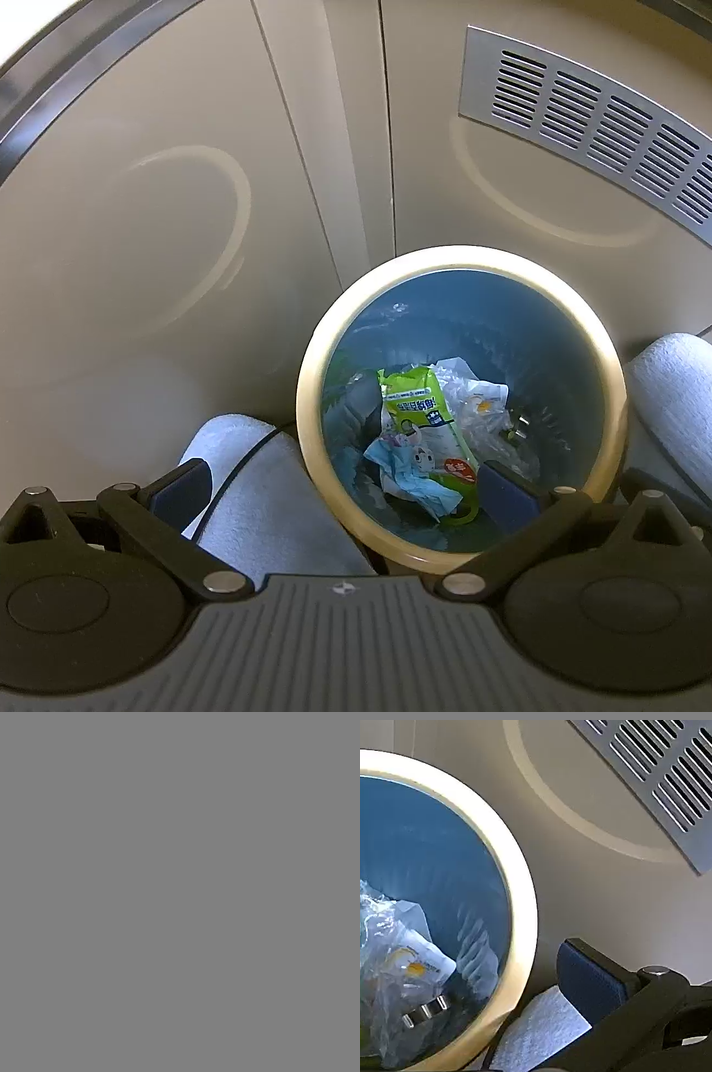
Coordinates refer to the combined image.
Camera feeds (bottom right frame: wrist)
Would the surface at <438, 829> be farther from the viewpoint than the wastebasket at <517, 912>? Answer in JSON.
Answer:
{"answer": true}
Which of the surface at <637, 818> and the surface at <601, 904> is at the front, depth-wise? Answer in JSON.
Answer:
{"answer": "surface at <637, 818>"}
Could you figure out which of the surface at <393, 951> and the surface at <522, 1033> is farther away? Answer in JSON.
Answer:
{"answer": "surface at <393, 951>"}
